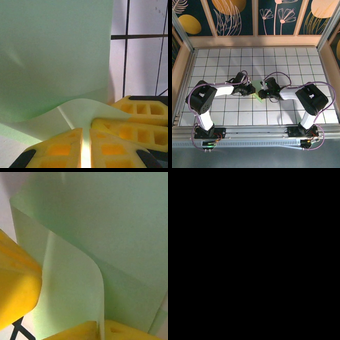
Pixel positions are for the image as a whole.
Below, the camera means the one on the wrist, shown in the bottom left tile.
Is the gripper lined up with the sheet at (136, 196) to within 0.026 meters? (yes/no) No
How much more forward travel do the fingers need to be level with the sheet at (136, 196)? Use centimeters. Still 2.5 centimeters.
